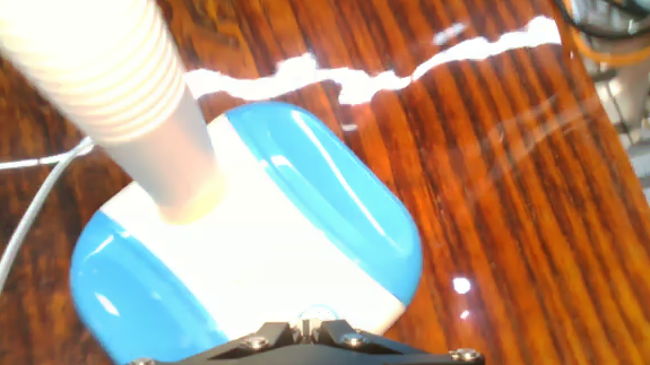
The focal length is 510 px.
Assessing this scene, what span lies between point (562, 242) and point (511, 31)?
0.488 ft

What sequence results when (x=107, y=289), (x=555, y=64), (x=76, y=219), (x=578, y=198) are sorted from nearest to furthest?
(x=107, y=289) → (x=76, y=219) → (x=578, y=198) → (x=555, y=64)

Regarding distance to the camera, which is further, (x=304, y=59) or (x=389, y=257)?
(x=304, y=59)

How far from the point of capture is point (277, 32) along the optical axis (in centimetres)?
34.8

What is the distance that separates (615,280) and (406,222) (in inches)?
5.56

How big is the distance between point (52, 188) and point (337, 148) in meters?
0.176

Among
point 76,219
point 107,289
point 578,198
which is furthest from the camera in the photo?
point 578,198

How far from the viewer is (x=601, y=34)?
13.89 inches

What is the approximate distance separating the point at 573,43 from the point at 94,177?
1.090ft

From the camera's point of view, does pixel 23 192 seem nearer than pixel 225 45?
Yes

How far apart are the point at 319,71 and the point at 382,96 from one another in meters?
0.045

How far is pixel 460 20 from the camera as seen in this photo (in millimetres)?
360

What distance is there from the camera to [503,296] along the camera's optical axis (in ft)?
1.018

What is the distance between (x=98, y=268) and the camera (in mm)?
269

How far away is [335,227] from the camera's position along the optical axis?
0.281 meters

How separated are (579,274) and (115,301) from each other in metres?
0.270

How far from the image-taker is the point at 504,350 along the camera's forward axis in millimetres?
302

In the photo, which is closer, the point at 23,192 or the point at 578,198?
the point at 23,192

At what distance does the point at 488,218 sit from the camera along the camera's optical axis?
0.323 meters

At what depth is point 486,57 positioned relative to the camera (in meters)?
0.353

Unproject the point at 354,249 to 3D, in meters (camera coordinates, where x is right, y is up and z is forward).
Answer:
(0.016, -0.036, 0.279)

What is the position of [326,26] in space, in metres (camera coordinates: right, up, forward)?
(0.001, 0.107, 0.352)

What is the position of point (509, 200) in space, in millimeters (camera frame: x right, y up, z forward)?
(117, -11, 327)
